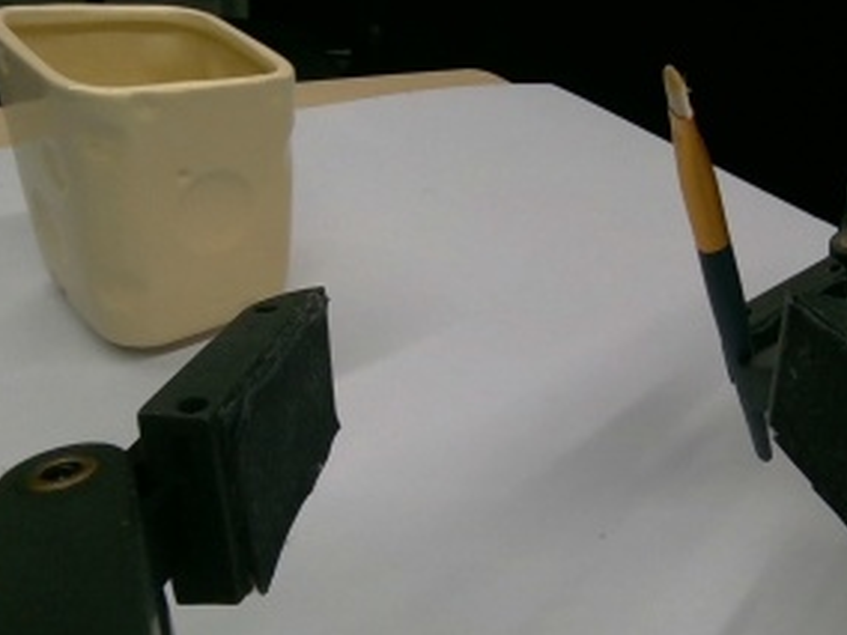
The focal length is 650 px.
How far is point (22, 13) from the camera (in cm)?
22.5
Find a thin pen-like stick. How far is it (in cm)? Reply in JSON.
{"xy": [696, 174], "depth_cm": 12.7}
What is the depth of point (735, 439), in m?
0.301
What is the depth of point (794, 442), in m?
0.099
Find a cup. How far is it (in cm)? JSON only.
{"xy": [147, 99], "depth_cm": 19.9}
